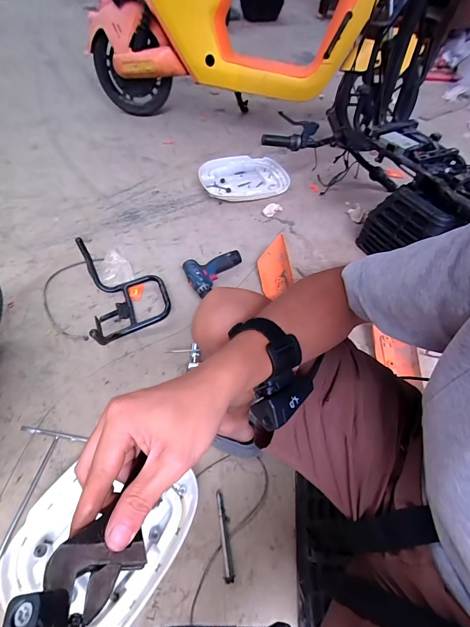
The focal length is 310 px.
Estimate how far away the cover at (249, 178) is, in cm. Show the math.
Edges: (200, 182), (287, 173)
Physical span parallel to the image plane: about 37.0 cm
Span in pixels = sqrt((287 - 200)^2 + (182 - 173)^2) = 87 px
Distance = focal length * physical span / span in pixels = 310 * 37.0 / 87 = 131.8 cm
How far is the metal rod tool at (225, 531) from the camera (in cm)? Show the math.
Edges: (221, 492), (230, 583)
Physical span parallel to the image plane: about 18.2 cm
Span in pixels = sqrt((230 - 221)^2 + (583 - 492)^2) = 91 px
Distance = focal length * physical span / span in pixels = 310 * 18.2 / 91 = 62.0 cm
